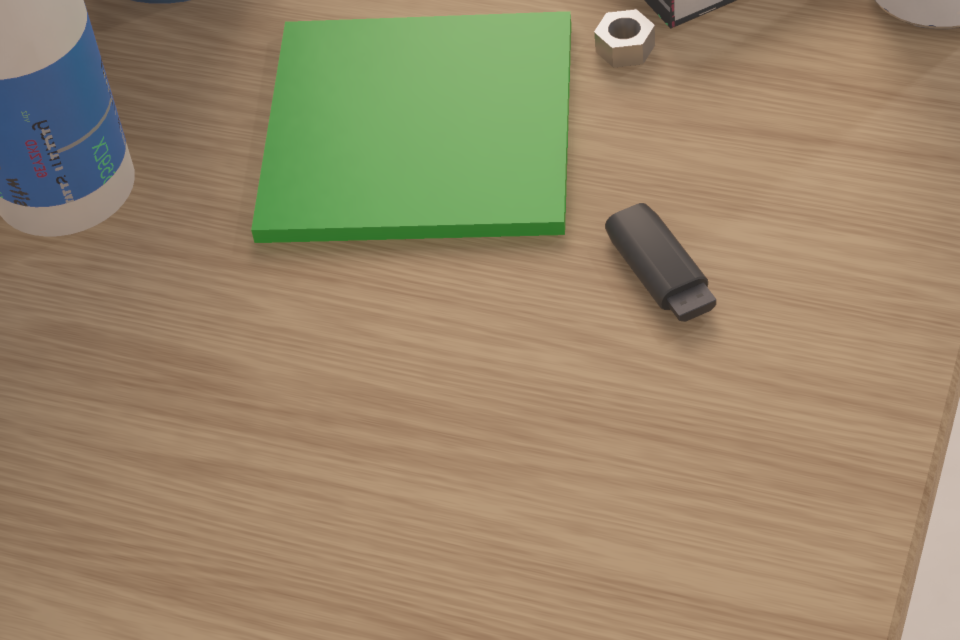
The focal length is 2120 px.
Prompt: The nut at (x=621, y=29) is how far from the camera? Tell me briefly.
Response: 78.6 centimetres.

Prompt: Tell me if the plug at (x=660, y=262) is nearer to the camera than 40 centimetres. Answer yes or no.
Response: No.

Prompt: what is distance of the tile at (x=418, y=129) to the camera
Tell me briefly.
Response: Depth: 75.8 centimetres.

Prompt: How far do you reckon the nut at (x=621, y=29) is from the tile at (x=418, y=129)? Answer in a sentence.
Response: It's about 8.9 centimetres.

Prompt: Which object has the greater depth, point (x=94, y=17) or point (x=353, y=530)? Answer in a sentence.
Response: My answer is point (x=94, y=17).

